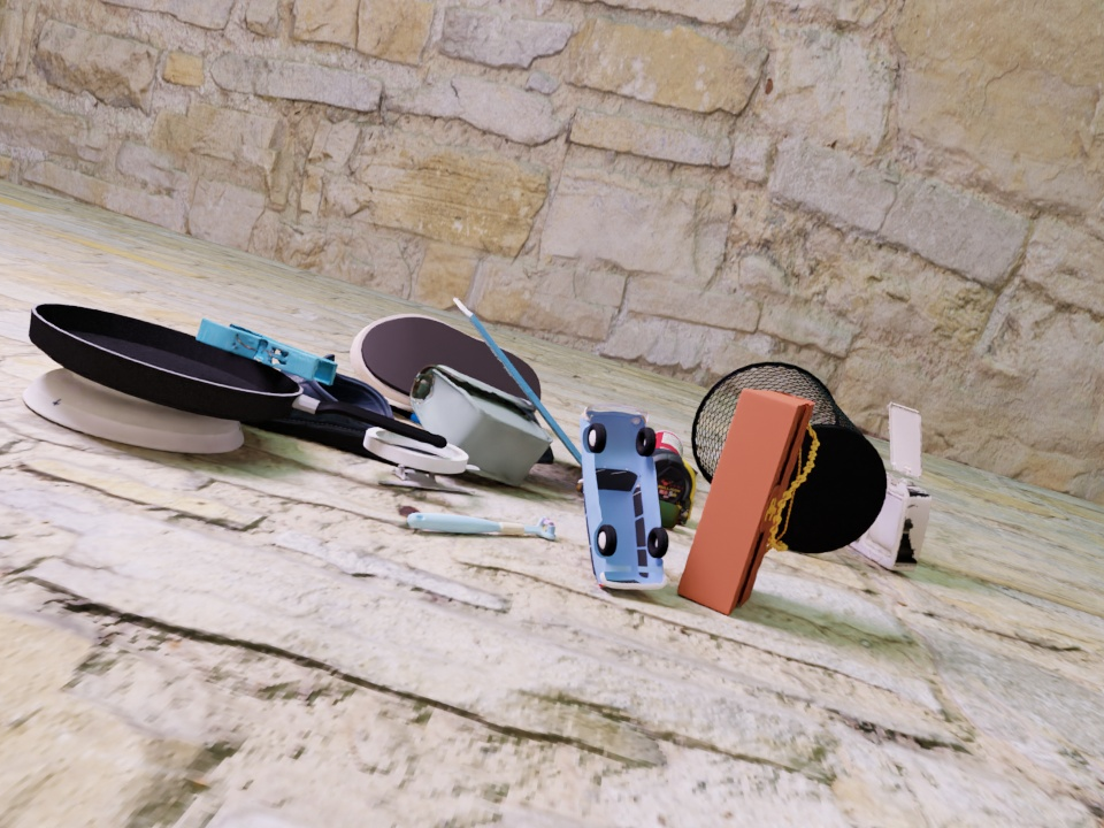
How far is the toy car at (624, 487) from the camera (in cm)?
83.1
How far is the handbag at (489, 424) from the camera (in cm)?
104.2
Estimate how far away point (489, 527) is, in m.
0.842
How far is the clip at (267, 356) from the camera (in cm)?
93.5
